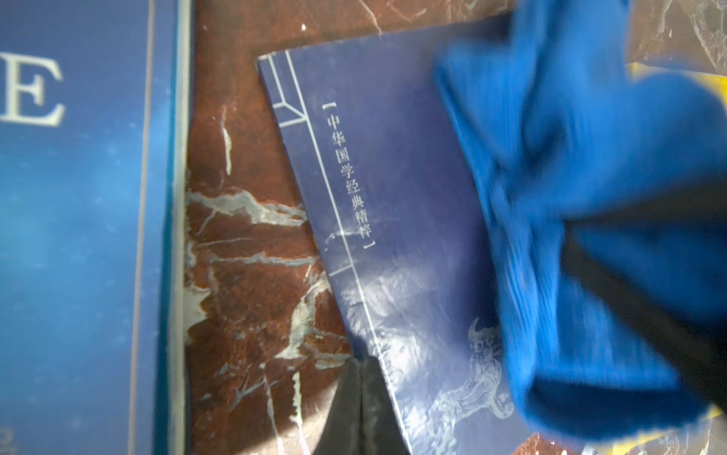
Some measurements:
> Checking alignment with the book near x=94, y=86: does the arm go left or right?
Left, I think.
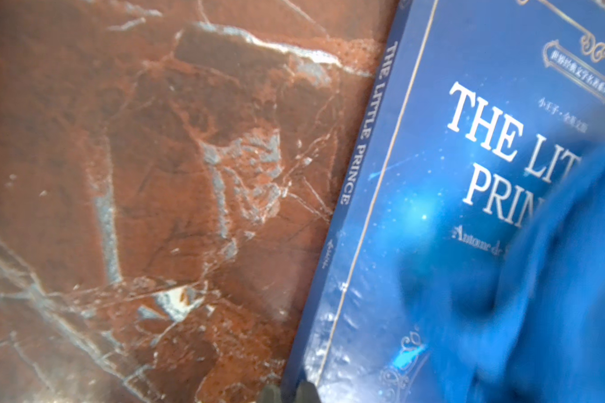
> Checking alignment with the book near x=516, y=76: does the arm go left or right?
Right, I think.
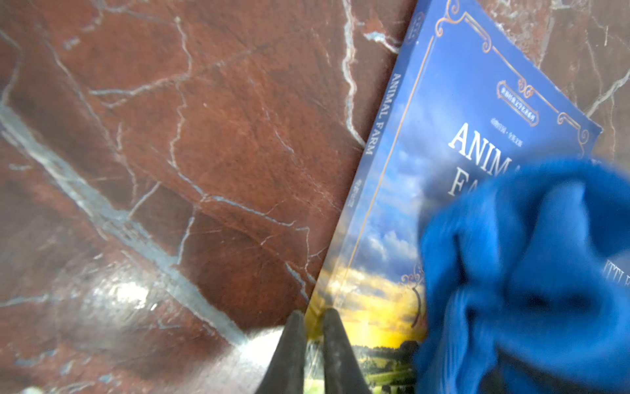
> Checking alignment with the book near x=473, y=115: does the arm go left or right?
Right, I think.
